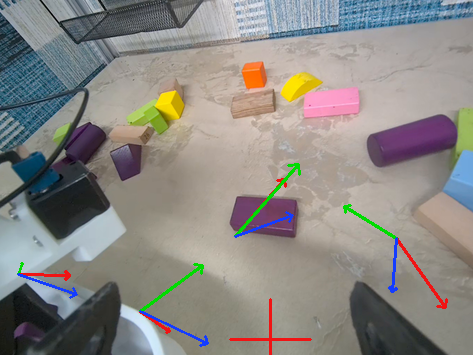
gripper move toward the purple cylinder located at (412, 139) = Right 150 millimetres, then up 17 millimetres, then forward 128 millimetres
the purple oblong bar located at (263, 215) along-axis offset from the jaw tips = 111 millimetres
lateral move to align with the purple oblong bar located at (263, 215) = Right 24 millimetres
